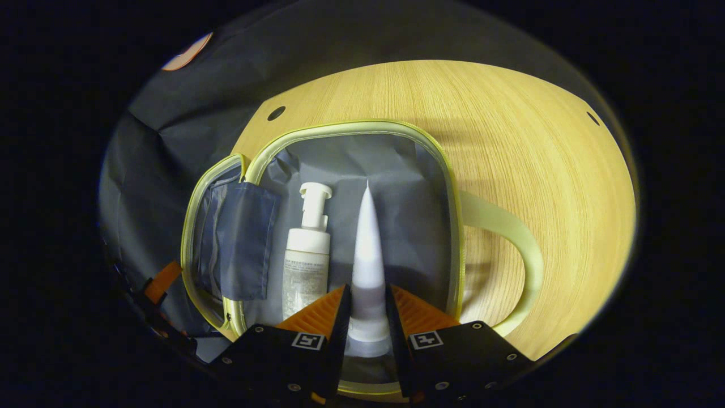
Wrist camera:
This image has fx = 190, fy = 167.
How far is point (250, 183) located from point (327, 265)? (in inches) Round it. Number only.
Answer: 5
Along the viewing direction, how far away is point (416, 118)? (in inches) Round it. Number only.
Answer: 8
need distance point (479, 157) to point (416, 118)
(in inches) Round it. Number only.
Answer: 4
What distance is point (250, 183) from the camera at? (in inches) Round it. Number only.
Answer: 7
How far from the camera would you say point (265, 228) is? (in inches) Round it. Number only.
Answer: 8
